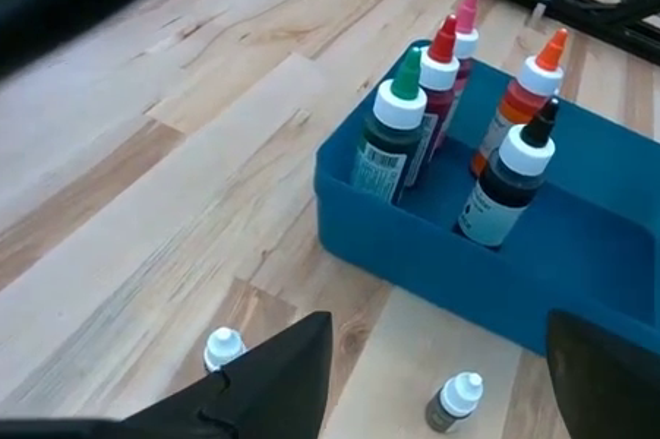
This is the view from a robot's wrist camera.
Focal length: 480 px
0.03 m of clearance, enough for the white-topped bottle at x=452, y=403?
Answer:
Yes
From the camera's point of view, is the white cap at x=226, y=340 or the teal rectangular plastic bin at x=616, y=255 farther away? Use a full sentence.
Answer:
In this photo, of the teal rectangular plastic bin at x=616, y=255 and the white cap at x=226, y=340, the more distant one is the teal rectangular plastic bin.
